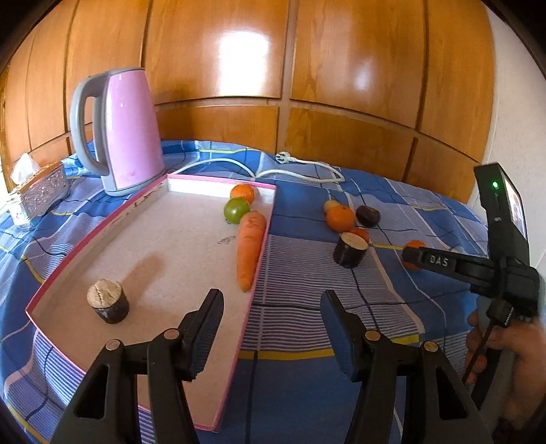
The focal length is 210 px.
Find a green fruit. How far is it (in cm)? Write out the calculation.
Position in the image: (238, 207)
Edges: (226, 220), (244, 199)
Span in pixels = √((244 − 226)² + (220 − 199)²) = 28 px
Real span ≈ 3.4 cm
Depth = focal length × real span / span in pixels = 210 × 3.4 / 28 = 25.5 cm
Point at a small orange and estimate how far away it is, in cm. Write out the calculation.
Position in the image: (243, 190)
Edges: (232, 188), (255, 196)
Span in pixels = √((255 − 232)² + (196 − 188)²) = 24 px
Real span ≈ 3.4 cm
Depth = focal length × real span / span in pixels = 210 × 3.4 / 24 = 29.8 cm
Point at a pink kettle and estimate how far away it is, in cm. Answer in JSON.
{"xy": [128, 161], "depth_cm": 29.1}
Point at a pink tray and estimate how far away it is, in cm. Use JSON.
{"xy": [169, 245], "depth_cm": 21.3}
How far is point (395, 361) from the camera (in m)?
0.056
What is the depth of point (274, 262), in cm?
21.5
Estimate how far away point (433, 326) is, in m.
0.148
